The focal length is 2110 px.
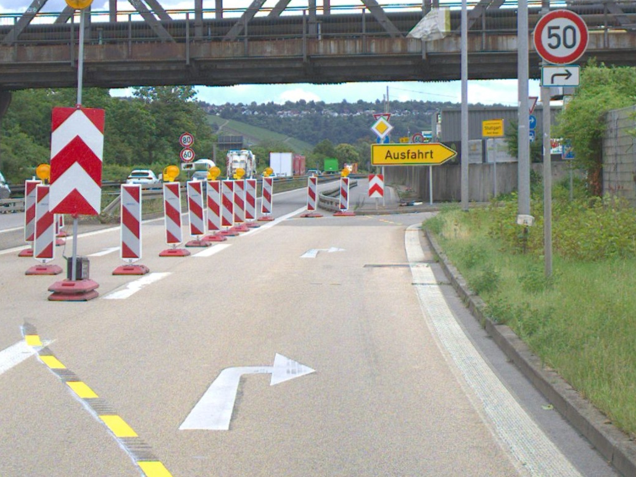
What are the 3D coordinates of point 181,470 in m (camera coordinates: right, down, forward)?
(-0.69, 1.16, 10.68)

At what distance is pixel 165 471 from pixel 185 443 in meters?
1.12

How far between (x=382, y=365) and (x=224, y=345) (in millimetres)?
1997

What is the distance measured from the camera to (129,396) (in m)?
14.1

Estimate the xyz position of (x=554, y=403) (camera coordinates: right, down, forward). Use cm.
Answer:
(154, 107, 1383)

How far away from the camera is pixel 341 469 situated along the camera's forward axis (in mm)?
10860

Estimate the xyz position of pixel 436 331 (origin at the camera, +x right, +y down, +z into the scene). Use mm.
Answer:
(1108, 860, 19913)

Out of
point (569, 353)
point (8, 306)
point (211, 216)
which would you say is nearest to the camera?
point (569, 353)

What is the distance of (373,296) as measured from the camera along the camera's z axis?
2521cm

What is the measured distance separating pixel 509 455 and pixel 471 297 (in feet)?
45.1

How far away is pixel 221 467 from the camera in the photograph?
10.9 m

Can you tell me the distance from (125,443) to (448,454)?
1796 mm

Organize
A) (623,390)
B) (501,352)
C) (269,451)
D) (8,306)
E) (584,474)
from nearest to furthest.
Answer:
(584,474) < (269,451) < (623,390) < (501,352) < (8,306)

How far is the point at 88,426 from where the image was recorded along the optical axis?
40.9 feet

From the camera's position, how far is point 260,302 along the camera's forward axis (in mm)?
24012

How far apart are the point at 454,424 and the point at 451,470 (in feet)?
6.27

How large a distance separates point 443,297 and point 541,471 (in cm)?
1431

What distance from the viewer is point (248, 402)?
1380cm

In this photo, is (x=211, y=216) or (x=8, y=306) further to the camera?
(x=211, y=216)

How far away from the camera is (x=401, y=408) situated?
13.6 metres

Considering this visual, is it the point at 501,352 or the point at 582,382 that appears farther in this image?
the point at 501,352

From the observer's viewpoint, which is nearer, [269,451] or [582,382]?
[269,451]

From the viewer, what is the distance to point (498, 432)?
12.3m
